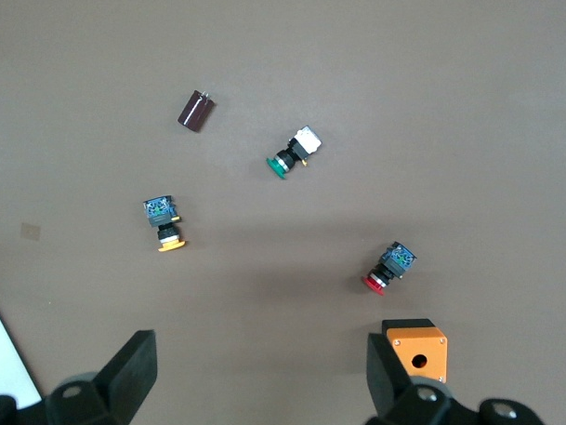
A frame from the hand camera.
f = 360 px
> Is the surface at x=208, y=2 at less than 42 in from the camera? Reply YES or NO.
YES.
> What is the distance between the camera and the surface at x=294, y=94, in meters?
Looks like 0.522 m.
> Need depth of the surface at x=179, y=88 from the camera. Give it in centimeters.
Somewhere near 52.5 cm.
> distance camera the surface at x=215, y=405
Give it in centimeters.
Maybe 58.7 cm.
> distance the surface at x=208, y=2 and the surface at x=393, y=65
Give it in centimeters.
It comes to 28.0 cm.
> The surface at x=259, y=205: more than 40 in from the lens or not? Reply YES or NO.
NO.
